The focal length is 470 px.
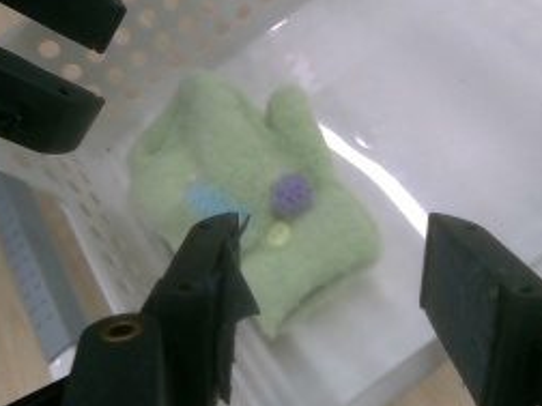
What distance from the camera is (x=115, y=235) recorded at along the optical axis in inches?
9.06

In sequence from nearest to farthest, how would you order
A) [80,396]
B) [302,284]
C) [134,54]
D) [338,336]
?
[80,396] < [302,284] < [338,336] < [134,54]

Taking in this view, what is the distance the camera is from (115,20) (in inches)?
7.01

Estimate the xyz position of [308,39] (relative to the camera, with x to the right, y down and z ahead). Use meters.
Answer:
(0.022, -0.093, 0.267)

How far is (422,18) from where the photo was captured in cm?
25.0

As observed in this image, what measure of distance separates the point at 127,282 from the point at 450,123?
167mm

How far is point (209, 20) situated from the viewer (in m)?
0.258

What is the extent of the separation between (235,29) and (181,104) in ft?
0.298

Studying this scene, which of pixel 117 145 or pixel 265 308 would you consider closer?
pixel 265 308

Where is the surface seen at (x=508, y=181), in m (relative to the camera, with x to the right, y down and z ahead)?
(0.107, -0.010, 0.206)

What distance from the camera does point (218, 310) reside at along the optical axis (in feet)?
0.254

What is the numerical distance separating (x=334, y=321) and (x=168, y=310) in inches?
5.74

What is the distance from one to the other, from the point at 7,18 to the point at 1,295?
0.697ft

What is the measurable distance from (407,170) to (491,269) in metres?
0.154

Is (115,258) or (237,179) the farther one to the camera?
(115,258)

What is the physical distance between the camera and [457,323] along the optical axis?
8.2cm

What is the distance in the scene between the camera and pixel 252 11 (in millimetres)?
267

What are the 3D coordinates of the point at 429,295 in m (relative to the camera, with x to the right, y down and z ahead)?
(0.033, 0.019, 0.095)

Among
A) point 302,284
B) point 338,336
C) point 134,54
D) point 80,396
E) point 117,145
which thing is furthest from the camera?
point 117,145

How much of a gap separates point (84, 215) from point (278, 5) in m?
0.160

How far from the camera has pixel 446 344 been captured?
0.086 metres

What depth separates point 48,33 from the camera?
0.218 m

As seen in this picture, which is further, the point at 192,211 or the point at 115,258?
the point at 115,258
